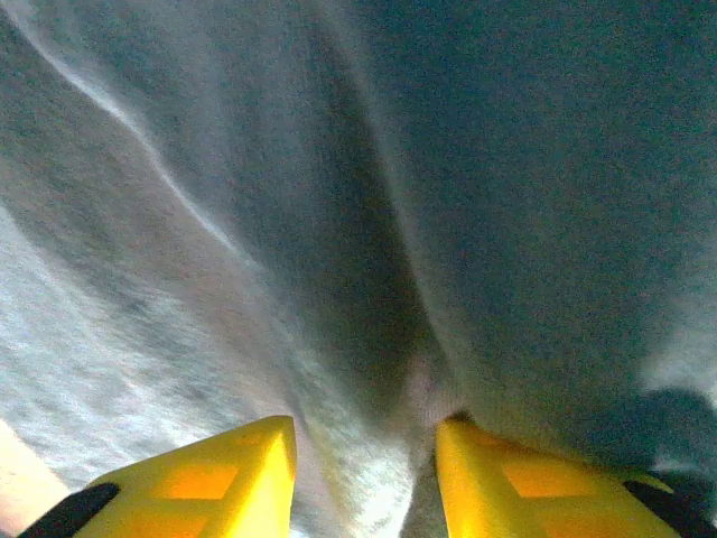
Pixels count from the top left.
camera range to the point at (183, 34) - 66 mm
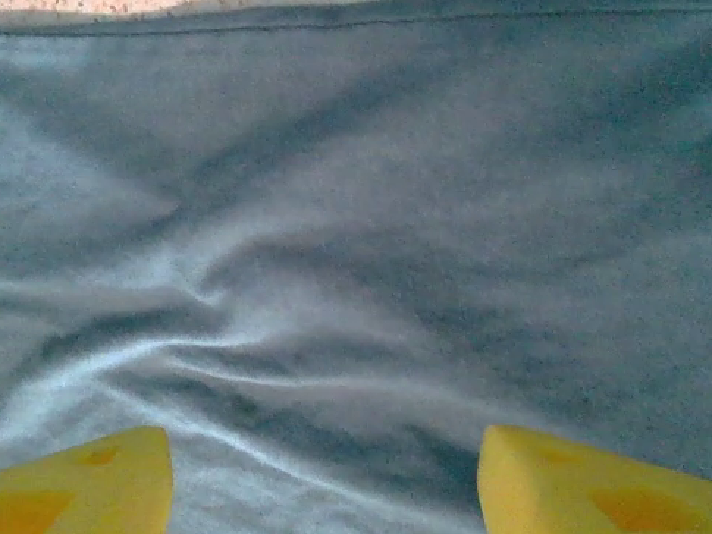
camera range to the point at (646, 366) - 142 mm
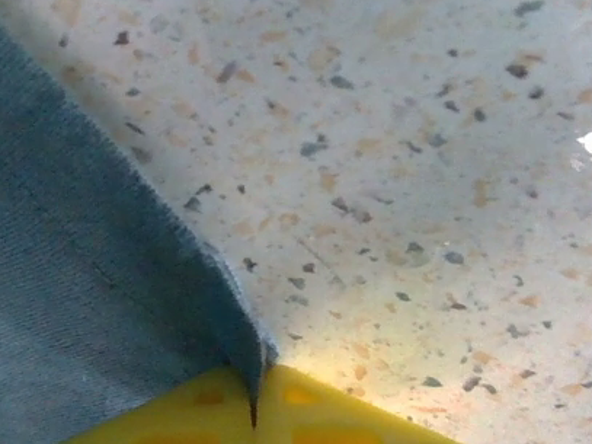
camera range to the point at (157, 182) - 76 mm
